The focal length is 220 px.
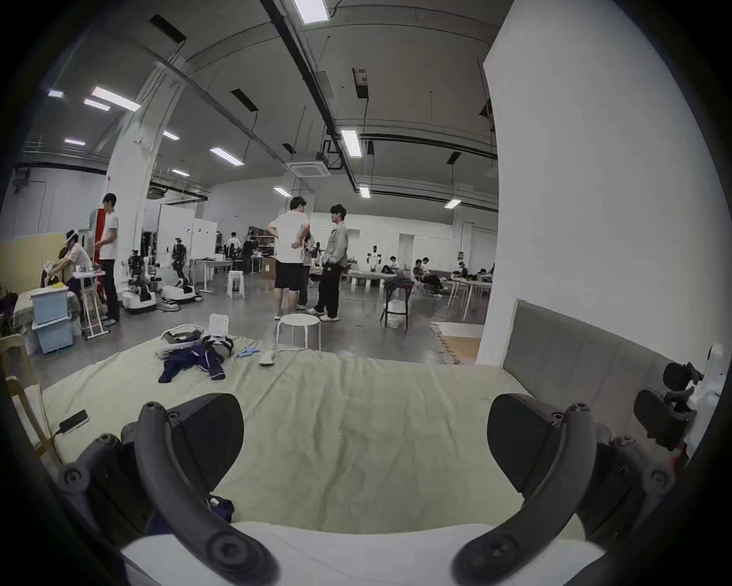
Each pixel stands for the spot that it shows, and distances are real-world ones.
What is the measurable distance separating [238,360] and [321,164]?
217.51 inches

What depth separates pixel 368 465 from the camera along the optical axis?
0.438 metres

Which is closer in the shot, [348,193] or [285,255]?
[285,255]

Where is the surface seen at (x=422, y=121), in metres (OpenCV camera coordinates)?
(1.672, -5.130, 5.015)

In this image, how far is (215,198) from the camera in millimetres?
8823

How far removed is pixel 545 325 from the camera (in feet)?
2.382

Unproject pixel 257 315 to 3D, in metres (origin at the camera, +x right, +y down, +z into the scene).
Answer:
(-1.678, 0.334, 3.059)

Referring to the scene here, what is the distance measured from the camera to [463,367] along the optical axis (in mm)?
1032

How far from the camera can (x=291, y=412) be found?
599 millimetres

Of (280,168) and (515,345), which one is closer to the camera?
(515,345)

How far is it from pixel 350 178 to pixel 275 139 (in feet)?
11.098

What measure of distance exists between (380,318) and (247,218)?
8849 mm

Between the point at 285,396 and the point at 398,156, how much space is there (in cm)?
915.5

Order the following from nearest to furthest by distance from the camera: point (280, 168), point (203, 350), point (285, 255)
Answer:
point (203, 350) < point (285, 255) < point (280, 168)

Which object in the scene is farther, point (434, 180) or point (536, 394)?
point (434, 180)

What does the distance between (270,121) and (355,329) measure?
279.44 inches

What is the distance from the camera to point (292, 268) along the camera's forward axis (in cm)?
284.2

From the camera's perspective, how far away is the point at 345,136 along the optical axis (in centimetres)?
364.8

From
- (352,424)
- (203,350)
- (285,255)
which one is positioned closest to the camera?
(352,424)

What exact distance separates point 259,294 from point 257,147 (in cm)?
626.1

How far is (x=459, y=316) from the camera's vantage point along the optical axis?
431.7cm

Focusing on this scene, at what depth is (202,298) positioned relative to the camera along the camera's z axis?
11.525 feet

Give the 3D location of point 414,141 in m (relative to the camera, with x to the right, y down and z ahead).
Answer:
(1.065, -3.381, 3.976)
